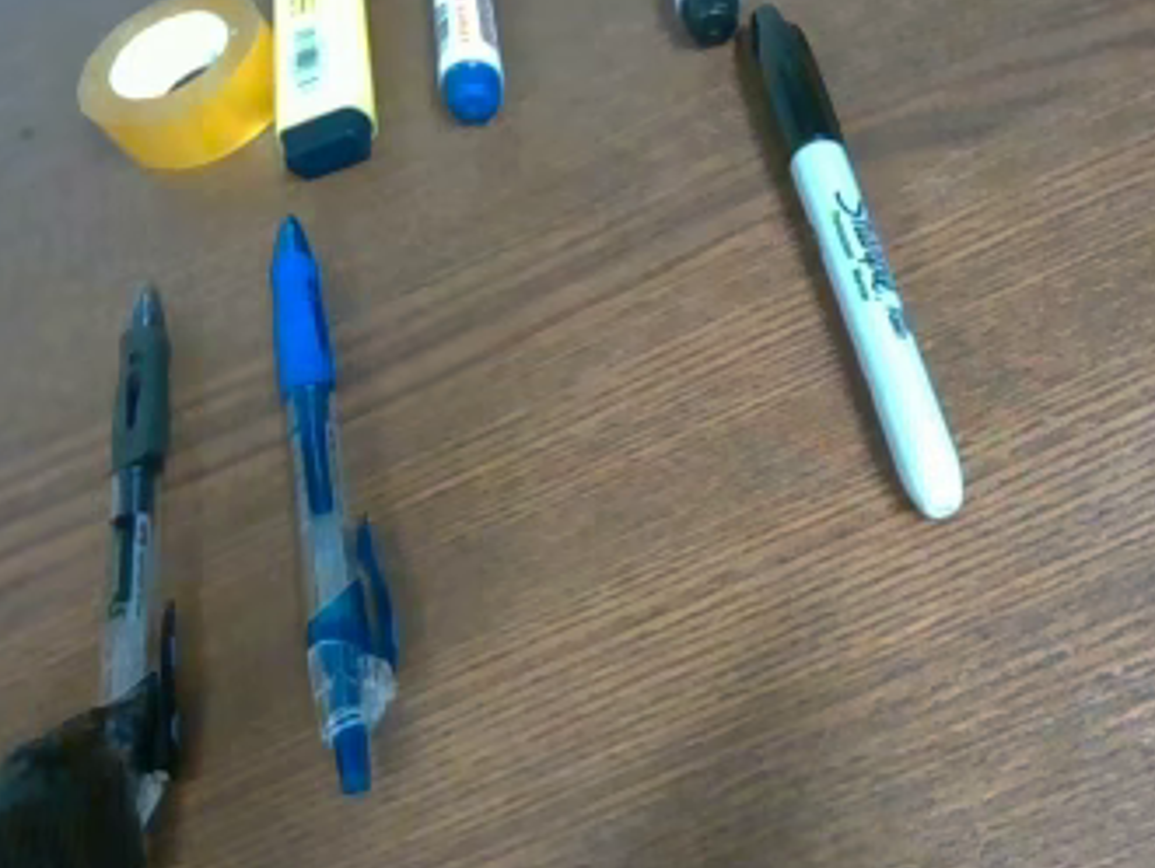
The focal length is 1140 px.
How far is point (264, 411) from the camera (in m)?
0.26
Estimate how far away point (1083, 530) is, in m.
0.20
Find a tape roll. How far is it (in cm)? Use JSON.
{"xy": [173, 85], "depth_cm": 30.9}
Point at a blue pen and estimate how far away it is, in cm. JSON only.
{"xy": [344, 593], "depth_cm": 21.8}
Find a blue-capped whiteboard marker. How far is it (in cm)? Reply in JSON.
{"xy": [470, 68], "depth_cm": 28.4}
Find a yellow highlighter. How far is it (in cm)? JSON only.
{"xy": [323, 54], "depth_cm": 30.0}
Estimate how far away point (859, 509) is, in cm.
20.9
